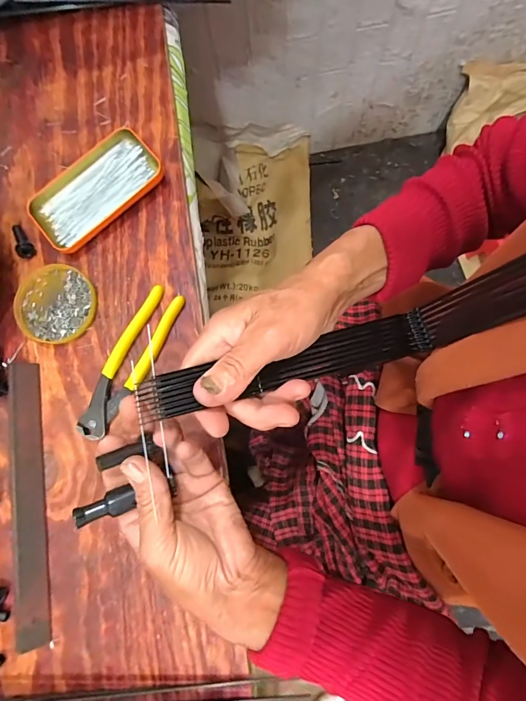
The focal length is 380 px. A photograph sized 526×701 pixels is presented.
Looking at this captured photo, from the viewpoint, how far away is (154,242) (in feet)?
1.357

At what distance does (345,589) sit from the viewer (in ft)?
0.919

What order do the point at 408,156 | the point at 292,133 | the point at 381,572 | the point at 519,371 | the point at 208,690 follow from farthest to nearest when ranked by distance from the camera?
the point at 408,156 > the point at 292,133 > the point at 381,572 > the point at 208,690 > the point at 519,371

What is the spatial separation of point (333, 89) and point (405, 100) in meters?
0.227

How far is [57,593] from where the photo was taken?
0.363 meters

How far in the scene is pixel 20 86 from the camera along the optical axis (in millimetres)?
459

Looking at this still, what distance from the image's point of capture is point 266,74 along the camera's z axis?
93.1cm

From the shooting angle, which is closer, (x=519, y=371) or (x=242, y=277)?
(x=519, y=371)

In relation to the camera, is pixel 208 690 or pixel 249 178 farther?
pixel 249 178

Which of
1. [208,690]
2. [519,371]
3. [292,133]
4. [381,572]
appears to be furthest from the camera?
[292,133]

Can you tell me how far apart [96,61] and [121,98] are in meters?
0.066

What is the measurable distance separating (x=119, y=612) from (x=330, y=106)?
1.191 m

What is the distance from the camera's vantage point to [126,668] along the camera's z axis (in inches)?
13.76

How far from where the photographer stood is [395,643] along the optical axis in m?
0.271

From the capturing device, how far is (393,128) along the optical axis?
1.188m

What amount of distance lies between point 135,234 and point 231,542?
1.072 ft

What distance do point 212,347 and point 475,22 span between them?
108.1 centimetres

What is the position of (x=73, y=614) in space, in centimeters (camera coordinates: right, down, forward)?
(-18.1, 25.2, 36.1)

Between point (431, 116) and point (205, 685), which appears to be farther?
point (431, 116)

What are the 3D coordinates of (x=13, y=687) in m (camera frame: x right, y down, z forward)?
(-0.231, 0.313, 0.351)

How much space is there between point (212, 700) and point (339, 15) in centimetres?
114.9

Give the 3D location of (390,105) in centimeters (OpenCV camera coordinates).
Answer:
(36.4, -70.1, 108.3)

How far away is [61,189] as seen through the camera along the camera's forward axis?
1.374 feet
